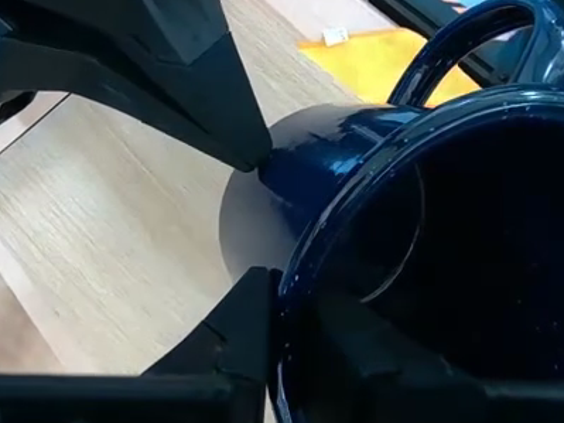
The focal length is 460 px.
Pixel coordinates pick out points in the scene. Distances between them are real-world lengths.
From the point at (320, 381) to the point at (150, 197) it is 18.8 centimetres.
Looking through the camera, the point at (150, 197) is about 24.5 centimetres away.
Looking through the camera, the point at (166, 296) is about 23.0 centimetres away.
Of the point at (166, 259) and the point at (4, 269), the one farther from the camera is the point at (4, 269).
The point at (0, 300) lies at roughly 37.5 centimetres from the camera.
